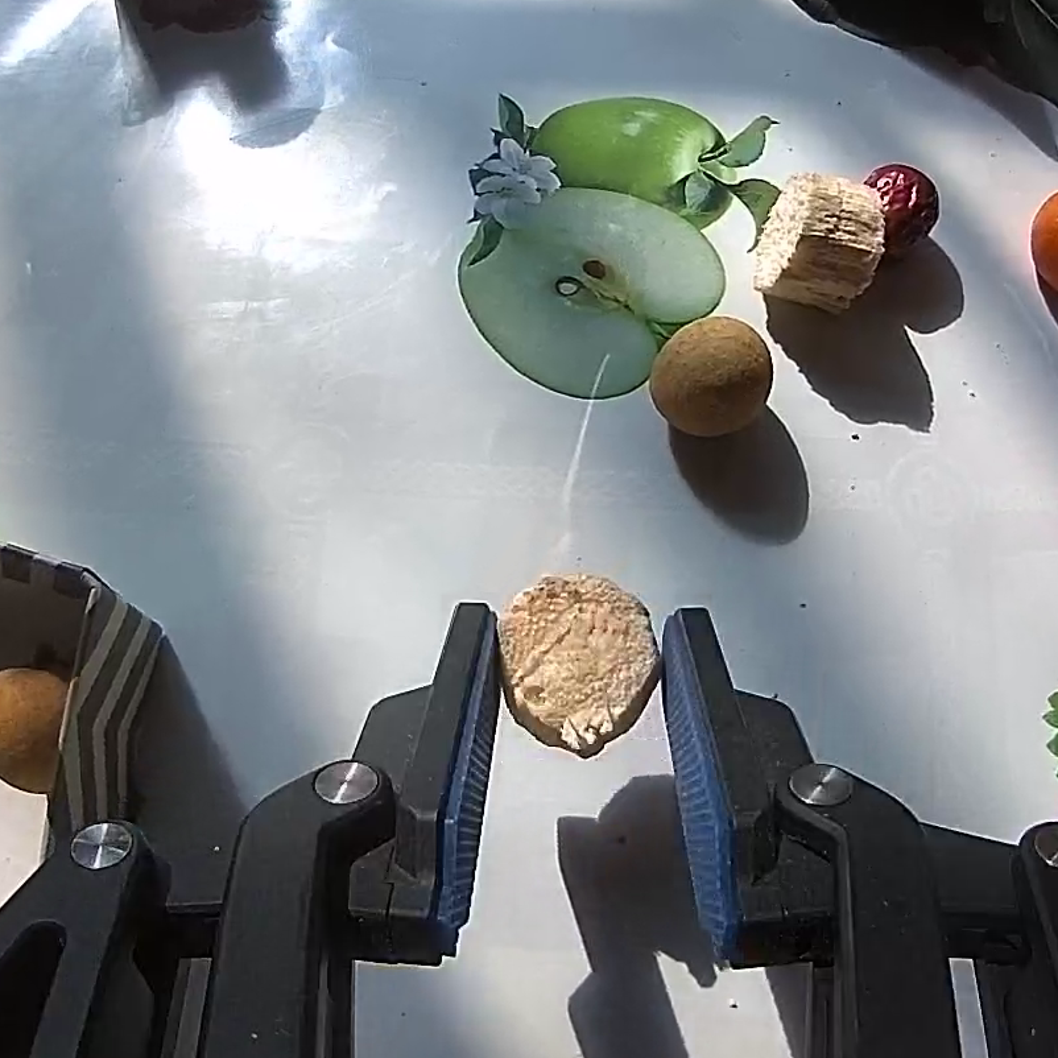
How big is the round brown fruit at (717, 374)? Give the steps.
Real span ≈ 2.5 cm
Edges: (655, 405), (768, 349)
Span in pixels = √((768 - 655)² + (405 - 349)²) = 126 px
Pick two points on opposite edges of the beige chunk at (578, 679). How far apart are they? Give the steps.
Real span ≈ 2.6 cm
Edges: (578, 575), (578, 753)
Span in pixels = 753 - 575 = 178 px
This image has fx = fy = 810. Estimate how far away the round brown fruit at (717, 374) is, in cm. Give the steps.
Depth = focal length × real span / span in pixels = 810 × 2.5 / 126 = 16.1 cm
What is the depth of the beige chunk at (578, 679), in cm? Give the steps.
Depth = focal length × real span / span in pixels = 810 × 2.6 / 178 = 11.8 cm
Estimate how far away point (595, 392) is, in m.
0.174
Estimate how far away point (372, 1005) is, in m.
0.122
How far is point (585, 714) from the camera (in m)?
0.110
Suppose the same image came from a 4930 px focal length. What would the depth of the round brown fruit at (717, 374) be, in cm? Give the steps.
Depth = focal length × real span / span in pixels = 4930 × 2.5 / 126 = 97.8 cm
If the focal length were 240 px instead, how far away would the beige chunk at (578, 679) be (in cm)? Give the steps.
Depth = focal length × real span / span in pixels = 240 × 2.6 / 178 = 3.5 cm
